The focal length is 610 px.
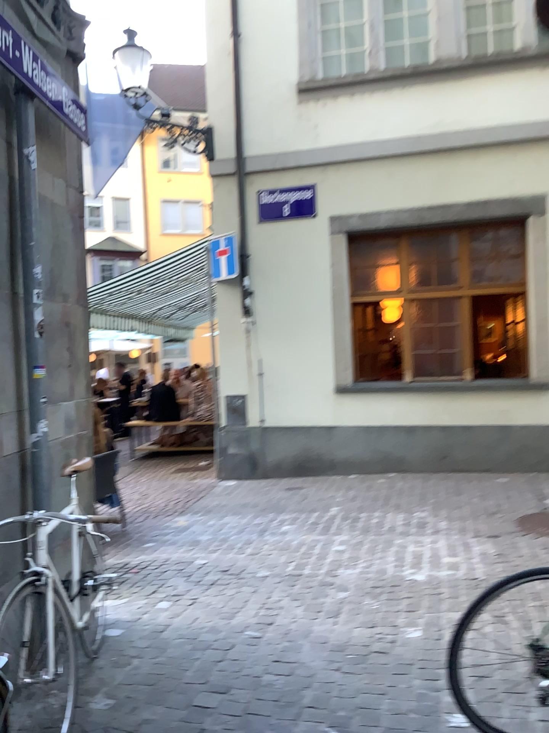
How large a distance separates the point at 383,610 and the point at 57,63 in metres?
3.46

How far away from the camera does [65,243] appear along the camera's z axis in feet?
10.7

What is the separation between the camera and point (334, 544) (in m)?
4.72

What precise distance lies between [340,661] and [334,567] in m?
1.38

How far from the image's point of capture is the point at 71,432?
318 centimetres

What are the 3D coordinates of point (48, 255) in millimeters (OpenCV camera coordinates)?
(-1135, -523, 3072)

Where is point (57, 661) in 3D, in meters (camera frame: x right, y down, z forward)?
(-0.75, 1.05, 2.12)

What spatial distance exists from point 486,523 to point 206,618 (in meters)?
2.66

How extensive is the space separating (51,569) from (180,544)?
2.84 m

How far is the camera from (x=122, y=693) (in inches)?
102

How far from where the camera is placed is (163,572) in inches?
167

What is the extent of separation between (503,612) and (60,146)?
3387mm

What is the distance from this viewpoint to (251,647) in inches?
117

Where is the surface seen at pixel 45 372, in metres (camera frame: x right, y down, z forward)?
(-1.14, 0.07, 3.05)

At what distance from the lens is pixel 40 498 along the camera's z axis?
9.29 ft

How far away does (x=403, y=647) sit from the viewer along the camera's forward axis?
2898mm

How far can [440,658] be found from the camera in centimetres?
280
